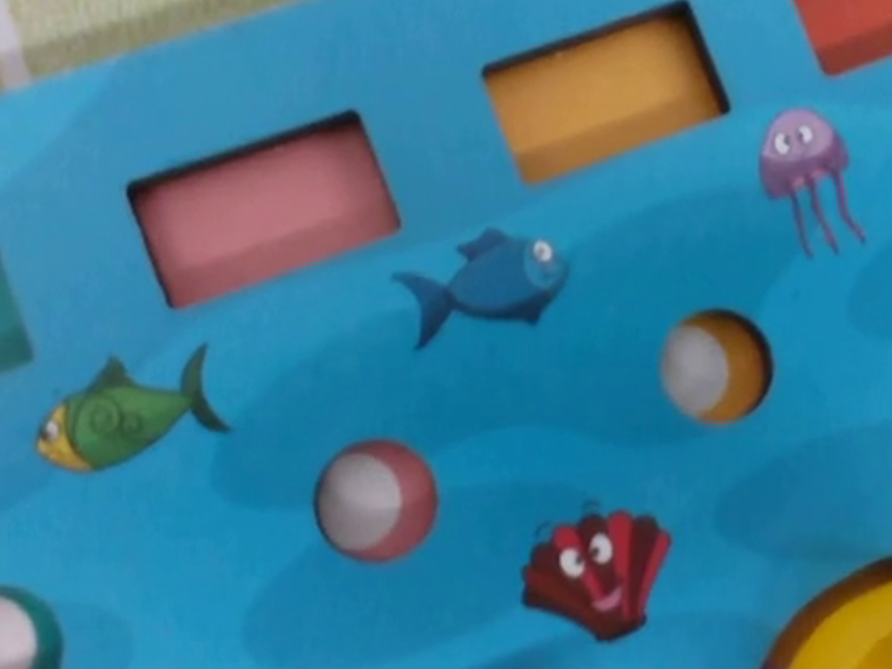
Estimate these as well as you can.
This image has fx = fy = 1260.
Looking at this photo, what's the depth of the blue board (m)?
about 0.13 m
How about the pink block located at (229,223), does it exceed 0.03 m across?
no
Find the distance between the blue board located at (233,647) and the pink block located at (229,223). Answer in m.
about 0.04 m
